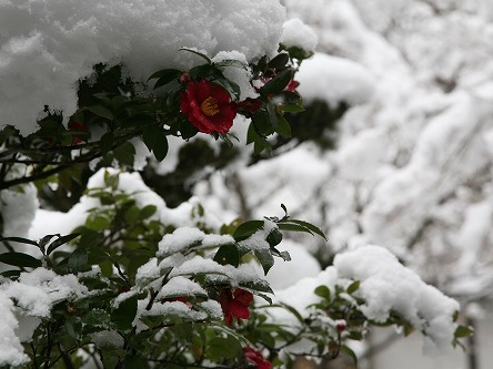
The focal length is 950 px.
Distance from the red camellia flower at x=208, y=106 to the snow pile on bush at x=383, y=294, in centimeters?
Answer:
The distance is about 53.3 centimetres.
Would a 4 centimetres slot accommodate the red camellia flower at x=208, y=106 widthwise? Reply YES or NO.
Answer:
NO
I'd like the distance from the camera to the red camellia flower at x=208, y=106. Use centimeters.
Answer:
Its depth is about 102.1 centimetres.
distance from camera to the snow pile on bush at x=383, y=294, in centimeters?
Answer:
Estimated at 141.3 centimetres.
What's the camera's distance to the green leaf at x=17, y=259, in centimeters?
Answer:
The depth is 108.1 centimetres.
